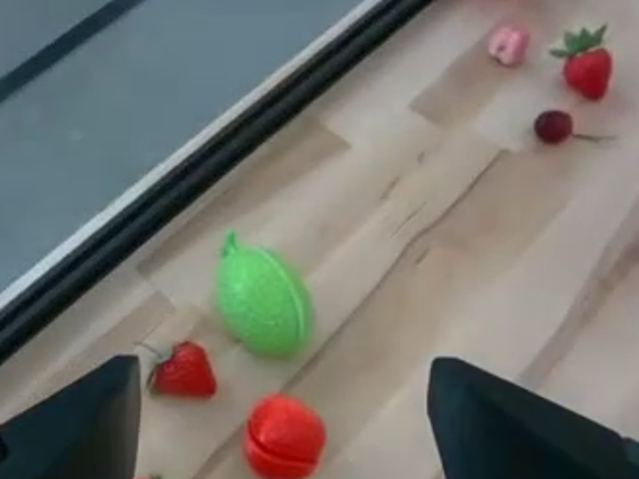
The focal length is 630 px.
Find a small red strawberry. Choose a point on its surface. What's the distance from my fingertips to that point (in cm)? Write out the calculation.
Where the fingertips would meet: at (287, 383), depth ~ 11.0 cm
Small red strawberry: at (182, 376), depth ~ 35.3 cm
Ahead = object depth - fingertip depth = 35.3 - 11.0 = 24.3 cm
Right of the fingertips ~ -3.6 cm
Down from the fingertips ~ 3.9 cm
Distance = sqrt(ahead**2 + right**2 + down**2) = sqrt(24.3**2 + (-3.6)**2 + 3.9**2) = 24.9 cm
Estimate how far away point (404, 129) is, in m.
0.45
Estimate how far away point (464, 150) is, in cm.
43.9
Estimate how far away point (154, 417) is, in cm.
36.8
